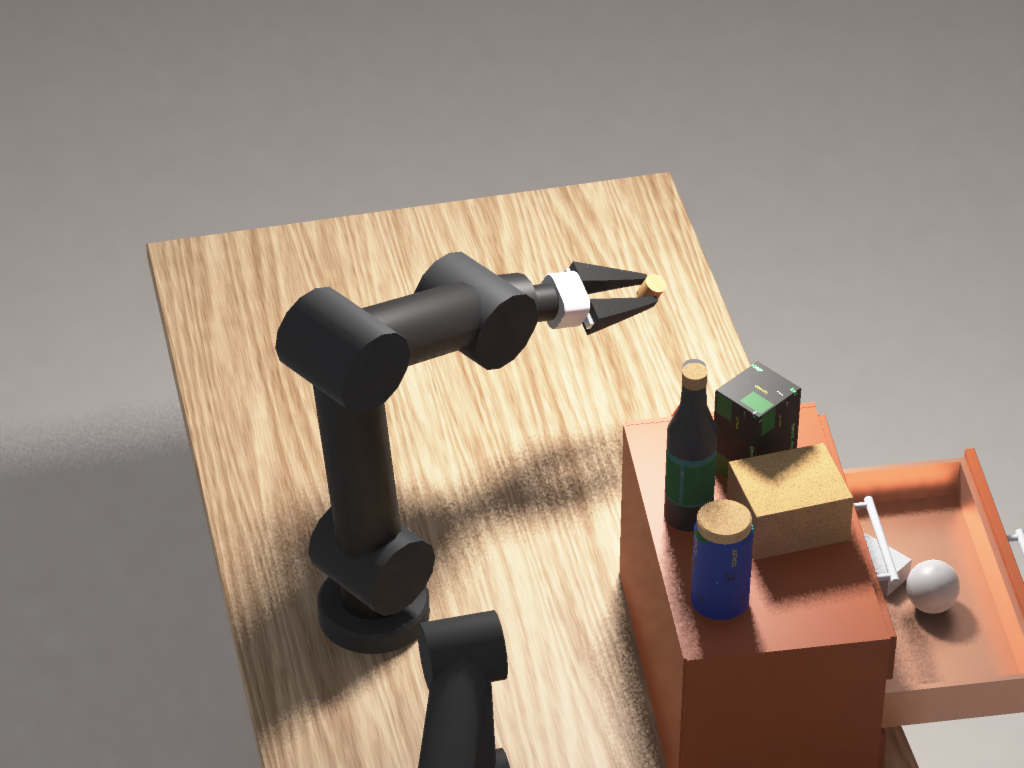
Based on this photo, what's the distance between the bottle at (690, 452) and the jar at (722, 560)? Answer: 0.16 m
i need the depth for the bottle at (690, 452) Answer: 4.05 m
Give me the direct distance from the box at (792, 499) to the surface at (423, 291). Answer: 0.54 m
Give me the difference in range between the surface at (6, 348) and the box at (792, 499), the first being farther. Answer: 1.95 m
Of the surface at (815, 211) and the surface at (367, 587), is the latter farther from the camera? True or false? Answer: false
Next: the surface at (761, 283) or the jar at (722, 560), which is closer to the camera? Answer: the jar at (722, 560)
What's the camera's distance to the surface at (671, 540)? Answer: 4.12 m
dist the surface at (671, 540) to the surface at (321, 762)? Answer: 0.51 m
